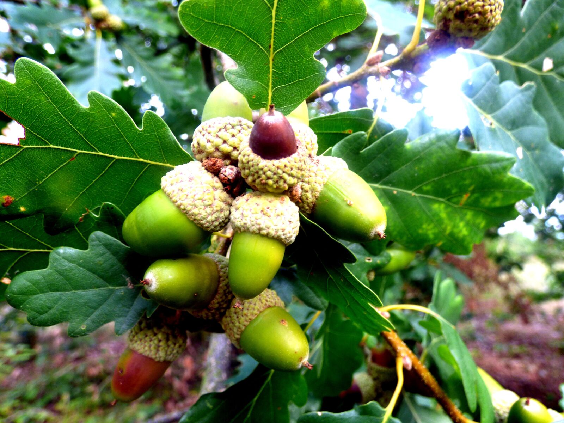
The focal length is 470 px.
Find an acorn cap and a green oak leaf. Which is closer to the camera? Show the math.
Acorn cap: at (198, 195), depth ≈ 11.2 cm
Green oak leaf: at (436, 187), depth ≈ 14.9 cm
Depths: 11.2 < 14.9
Closer: acorn cap
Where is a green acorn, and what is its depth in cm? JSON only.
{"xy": [173, 212], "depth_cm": 11.2}
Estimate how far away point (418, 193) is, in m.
0.151
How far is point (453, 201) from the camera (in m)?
0.150
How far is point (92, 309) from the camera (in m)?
0.127
